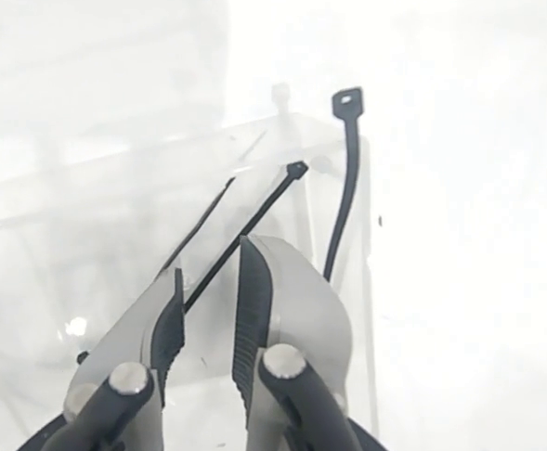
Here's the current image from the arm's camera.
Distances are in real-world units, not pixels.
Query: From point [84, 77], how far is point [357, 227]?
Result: Around 0.093 meters.
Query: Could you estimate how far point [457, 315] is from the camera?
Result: I'd estimate 0.162 meters.
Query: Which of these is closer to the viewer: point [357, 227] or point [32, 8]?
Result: Point [32, 8], by the look of it.
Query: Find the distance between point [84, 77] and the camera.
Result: 0.108 meters, roughly.
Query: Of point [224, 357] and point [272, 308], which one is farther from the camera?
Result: Point [224, 357] is the more distant one.
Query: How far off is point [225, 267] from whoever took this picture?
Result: Looks like 0.136 meters.
